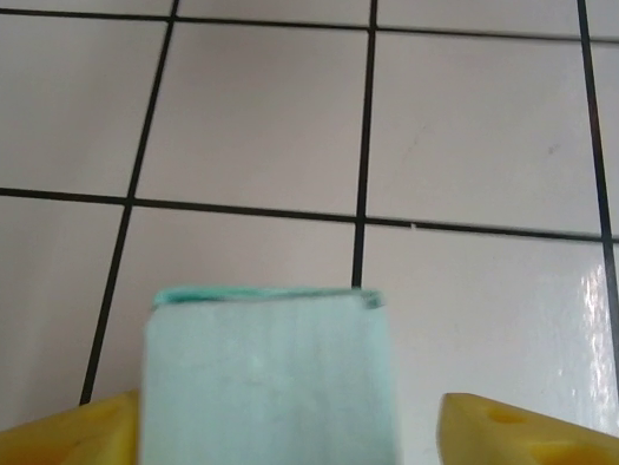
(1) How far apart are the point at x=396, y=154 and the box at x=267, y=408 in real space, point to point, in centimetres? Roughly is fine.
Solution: 15cm
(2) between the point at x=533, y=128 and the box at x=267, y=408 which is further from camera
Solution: the point at x=533, y=128
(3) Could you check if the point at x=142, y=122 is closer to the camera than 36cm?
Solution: yes
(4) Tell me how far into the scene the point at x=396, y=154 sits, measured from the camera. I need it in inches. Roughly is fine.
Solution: 8in
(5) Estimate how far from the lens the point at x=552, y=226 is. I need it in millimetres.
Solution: 195mm
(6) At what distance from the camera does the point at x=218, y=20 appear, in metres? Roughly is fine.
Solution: 0.23m
